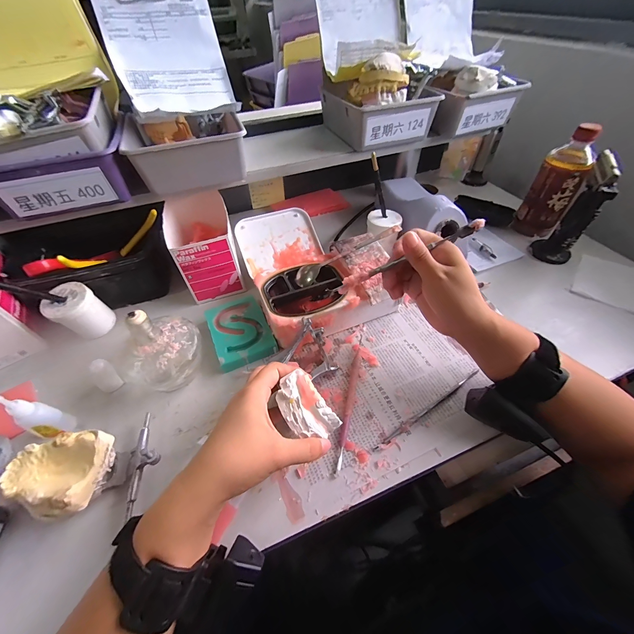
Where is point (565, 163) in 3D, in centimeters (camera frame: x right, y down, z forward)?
(39.9, -24.7, 45.4)

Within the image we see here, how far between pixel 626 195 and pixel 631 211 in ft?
0.119

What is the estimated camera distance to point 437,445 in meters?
0.303

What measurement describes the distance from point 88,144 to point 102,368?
263 mm

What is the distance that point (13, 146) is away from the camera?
310 millimetres

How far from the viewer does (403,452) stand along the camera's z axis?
0.974ft

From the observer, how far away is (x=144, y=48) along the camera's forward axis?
0.403m

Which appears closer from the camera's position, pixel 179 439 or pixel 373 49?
pixel 179 439

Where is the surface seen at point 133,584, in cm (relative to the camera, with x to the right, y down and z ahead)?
(-12.0, 17.6, 18.6)

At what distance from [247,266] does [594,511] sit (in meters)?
0.495

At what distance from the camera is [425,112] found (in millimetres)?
456

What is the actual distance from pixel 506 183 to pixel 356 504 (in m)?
1.359

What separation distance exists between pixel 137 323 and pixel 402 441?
30.6 centimetres

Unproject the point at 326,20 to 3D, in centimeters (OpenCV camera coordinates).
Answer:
(1.6, -49.6, 47.2)

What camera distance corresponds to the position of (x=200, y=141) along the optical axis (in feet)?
1.218

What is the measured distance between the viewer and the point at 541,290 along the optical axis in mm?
471

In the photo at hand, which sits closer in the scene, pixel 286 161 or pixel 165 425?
pixel 165 425

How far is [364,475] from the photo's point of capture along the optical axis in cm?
28.4

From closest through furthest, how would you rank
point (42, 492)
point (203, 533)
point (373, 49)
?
1. point (203, 533)
2. point (42, 492)
3. point (373, 49)

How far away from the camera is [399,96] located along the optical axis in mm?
443

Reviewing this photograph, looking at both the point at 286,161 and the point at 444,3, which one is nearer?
the point at 286,161

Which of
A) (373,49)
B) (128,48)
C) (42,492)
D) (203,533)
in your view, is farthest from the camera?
(373,49)

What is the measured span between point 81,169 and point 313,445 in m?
0.420
